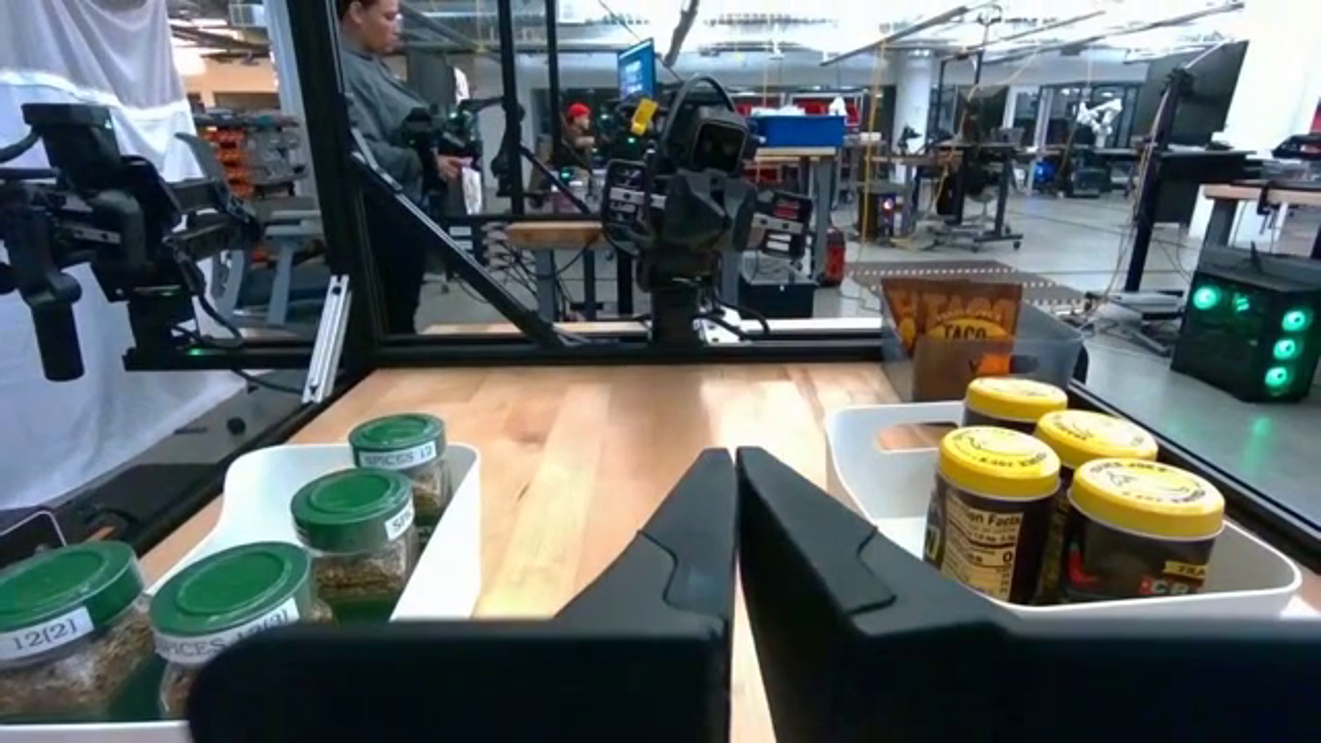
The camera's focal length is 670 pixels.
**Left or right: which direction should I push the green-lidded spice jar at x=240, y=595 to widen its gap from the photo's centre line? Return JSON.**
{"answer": "left"}

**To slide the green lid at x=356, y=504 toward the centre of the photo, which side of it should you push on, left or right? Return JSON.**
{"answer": "left"}

